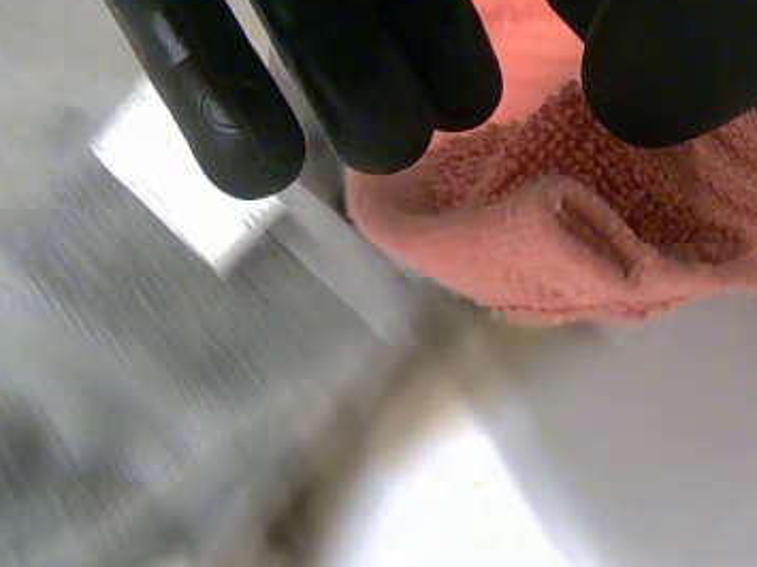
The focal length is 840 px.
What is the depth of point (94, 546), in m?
0.234
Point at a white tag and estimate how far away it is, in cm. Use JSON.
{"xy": [143, 152], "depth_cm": 23.3}
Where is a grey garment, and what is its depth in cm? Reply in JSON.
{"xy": [7, 442], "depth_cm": 22.9}
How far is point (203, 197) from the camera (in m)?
0.230
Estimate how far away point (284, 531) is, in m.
0.229
